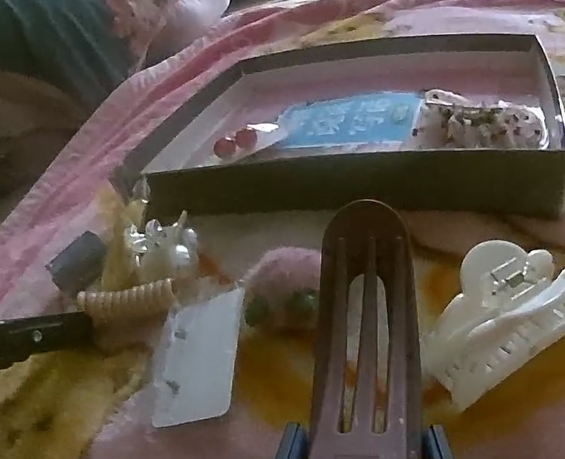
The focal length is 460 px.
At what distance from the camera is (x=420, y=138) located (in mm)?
250

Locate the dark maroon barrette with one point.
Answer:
(364,359)

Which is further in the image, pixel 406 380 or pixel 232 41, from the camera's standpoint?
pixel 232 41

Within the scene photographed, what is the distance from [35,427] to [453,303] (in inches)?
8.30

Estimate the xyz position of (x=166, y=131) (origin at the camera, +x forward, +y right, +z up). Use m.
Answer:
(0.383, -0.102, 0.088)

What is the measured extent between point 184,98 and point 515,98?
0.395 m

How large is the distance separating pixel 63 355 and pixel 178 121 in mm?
232

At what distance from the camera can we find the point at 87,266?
286 millimetres

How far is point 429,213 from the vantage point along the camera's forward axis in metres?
0.234

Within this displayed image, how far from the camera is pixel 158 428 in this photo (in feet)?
0.556

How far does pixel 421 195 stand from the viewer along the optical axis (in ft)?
0.764

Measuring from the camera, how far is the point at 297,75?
0.456 metres

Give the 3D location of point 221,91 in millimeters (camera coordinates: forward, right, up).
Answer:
(447, -64, 141)

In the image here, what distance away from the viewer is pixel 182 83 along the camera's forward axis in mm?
638

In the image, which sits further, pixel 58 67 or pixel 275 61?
pixel 58 67

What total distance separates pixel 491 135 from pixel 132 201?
22.0cm

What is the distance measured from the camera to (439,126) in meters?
0.248

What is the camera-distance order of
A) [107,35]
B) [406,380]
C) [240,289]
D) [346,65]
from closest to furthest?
[406,380] < [240,289] < [346,65] < [107,35]
